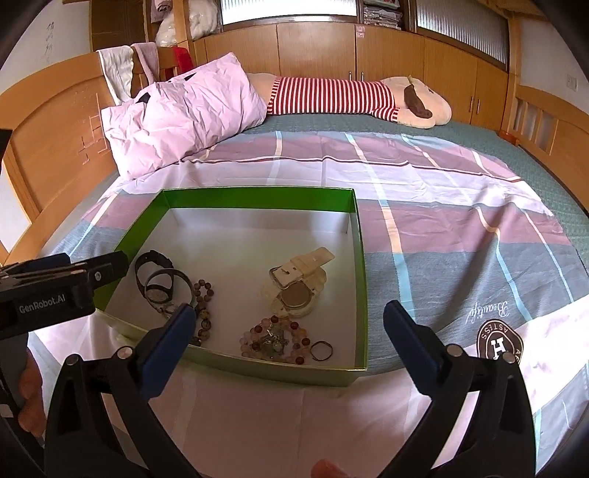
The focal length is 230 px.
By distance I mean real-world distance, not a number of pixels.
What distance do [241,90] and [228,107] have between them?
94 millimetres

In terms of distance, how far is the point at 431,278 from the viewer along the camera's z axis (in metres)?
0.247

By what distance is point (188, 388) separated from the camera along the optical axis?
0.172m

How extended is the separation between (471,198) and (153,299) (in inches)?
23.39

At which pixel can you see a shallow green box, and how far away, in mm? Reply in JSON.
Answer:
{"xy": [257, 195], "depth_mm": 291}

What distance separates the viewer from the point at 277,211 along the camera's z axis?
0.304 metres

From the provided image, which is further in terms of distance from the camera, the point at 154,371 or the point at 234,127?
the point at 234,127

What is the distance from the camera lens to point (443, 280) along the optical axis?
0.241 m

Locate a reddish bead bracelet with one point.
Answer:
[274,339]

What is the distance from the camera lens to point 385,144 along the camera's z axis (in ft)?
1.796

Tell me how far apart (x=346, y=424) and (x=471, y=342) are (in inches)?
6.45

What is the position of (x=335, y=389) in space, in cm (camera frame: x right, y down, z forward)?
(4.0, 13.5, 16.9)

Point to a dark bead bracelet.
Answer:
[204, 298]

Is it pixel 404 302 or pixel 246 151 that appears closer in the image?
pixel 404 302

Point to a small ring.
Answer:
(321, 350)

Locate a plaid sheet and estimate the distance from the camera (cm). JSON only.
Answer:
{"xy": [460, 227], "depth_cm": 30.5}

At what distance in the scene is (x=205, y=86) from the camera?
0.589m

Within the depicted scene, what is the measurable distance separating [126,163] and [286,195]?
522mm

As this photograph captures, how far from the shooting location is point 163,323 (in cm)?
22.5

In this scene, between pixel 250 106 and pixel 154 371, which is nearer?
pixel 154 371

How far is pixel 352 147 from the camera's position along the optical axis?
547 mm

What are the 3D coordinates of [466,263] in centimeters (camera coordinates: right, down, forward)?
(25.3, 3.5, 25.2)

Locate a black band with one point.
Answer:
(152, 259)
